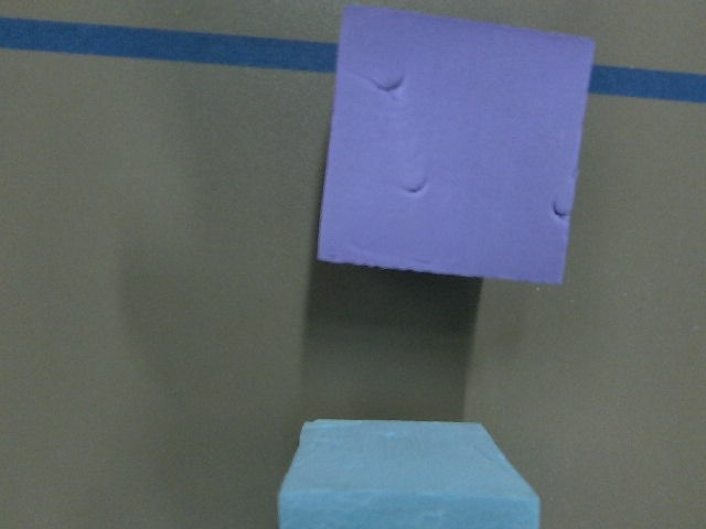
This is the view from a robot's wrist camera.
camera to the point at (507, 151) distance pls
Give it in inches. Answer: 4.7 inches
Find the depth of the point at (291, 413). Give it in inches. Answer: 7.2 inches
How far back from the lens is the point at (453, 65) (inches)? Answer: 4.6 inches
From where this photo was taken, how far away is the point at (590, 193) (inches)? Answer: 7.2 inches
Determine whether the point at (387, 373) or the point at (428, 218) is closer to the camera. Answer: the point at (428, 218)
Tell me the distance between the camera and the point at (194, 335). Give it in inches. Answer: 7.0 inches
